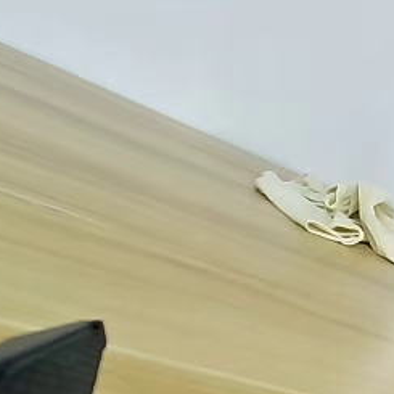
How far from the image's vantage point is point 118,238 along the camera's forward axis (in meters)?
0.283

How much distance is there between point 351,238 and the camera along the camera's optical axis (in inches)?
21.05

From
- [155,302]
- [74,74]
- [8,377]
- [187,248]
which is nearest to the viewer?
[8,377]

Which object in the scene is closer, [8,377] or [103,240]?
[8,377]

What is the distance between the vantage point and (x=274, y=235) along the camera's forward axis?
445 mm

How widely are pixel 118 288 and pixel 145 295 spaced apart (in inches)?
0.55

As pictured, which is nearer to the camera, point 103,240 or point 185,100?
point 103,240

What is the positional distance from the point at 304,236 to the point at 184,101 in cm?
27.3

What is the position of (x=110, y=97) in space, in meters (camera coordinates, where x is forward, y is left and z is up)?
(0.650, 0.107, 0.120)

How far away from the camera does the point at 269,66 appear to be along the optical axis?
2.220 feet

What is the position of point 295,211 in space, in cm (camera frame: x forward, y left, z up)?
(53.6, -10.7, -1.6)

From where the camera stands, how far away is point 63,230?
0.263 m

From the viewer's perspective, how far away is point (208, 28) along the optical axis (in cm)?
64.7

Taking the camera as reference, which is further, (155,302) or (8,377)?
(155,302)

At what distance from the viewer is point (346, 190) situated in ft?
1.895

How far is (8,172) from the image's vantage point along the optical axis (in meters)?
0.300

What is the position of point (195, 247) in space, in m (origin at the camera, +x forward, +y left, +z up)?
(0.326, 0.001, -0.033)

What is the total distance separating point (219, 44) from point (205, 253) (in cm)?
40.0

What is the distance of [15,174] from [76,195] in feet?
0.119

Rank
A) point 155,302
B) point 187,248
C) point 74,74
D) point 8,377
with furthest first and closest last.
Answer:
point 74,74 > point 187,248 > point 155,302 > point 8,377

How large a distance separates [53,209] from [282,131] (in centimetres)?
48.3

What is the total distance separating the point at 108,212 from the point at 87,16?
1.264 ft

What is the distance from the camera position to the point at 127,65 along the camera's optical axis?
64.7 centimetres
